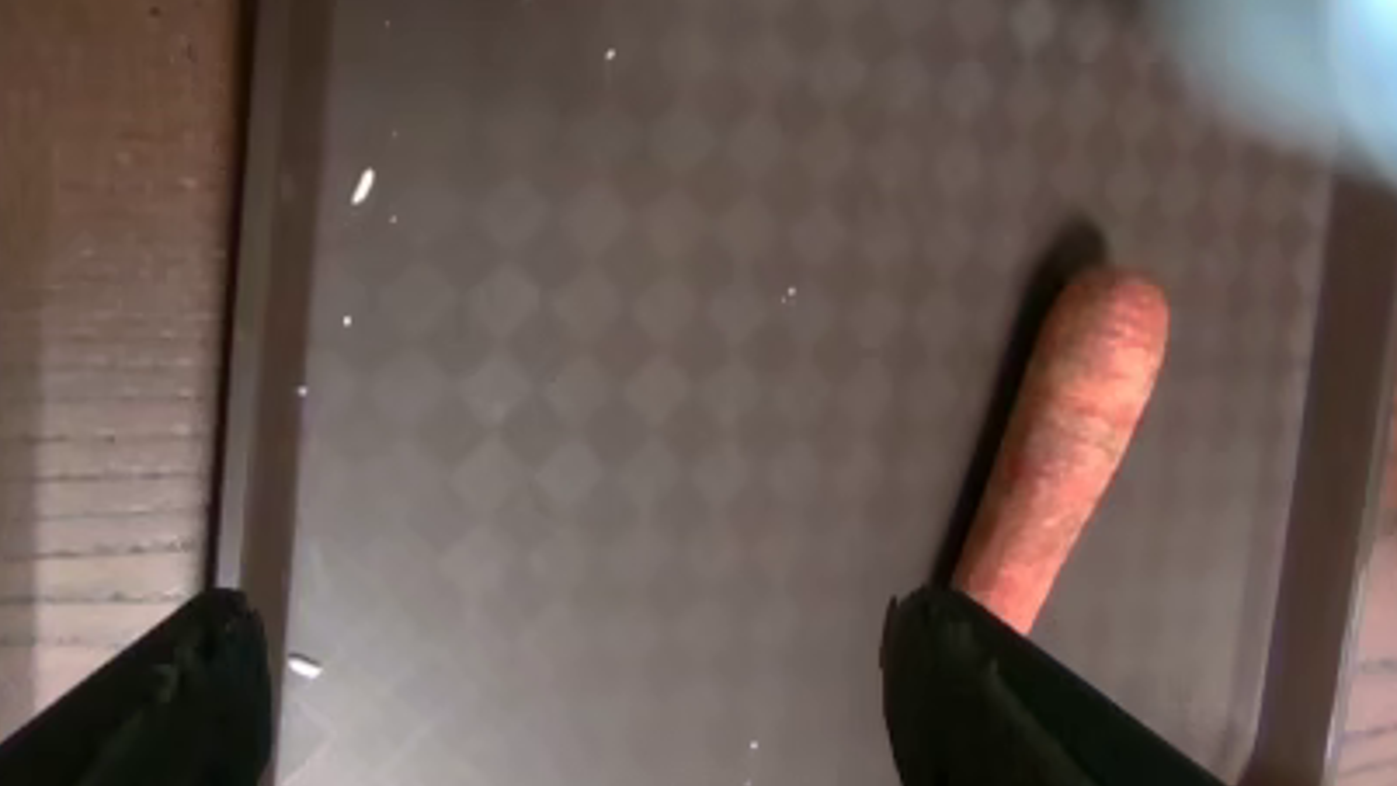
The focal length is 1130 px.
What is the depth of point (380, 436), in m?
0.219
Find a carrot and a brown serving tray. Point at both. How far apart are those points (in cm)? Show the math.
Carrot: at (1096, 359), depth: about 24.9 cm
Brown serving tray: at (717, 102), depth: about 23.8 cm
Difference across the image: about 10.2 cm
Depth difference = 24.9 - 23.8 = 1.1 cm
Distance = sqrt(difference across the image^2 + depth difference^2) = sqrt(10.2^2 + 1.1^2) = 10.3 cm
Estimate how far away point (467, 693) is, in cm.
23.1
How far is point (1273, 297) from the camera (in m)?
0.301
